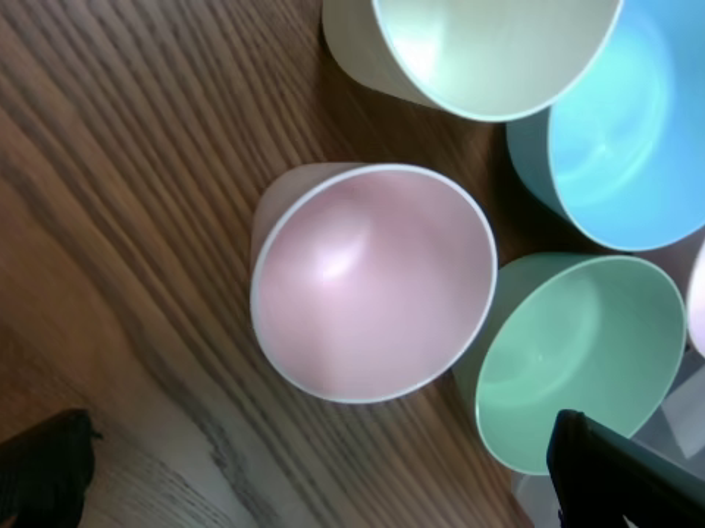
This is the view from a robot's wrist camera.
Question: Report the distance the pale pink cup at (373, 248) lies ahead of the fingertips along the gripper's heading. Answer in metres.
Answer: 0.129 metres.

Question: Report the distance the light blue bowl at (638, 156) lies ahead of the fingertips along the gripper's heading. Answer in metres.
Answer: 0.178 metres.

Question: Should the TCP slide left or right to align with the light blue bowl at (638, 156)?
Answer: Right.

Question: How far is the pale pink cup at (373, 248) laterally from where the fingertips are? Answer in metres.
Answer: 0.023 metres to the right.

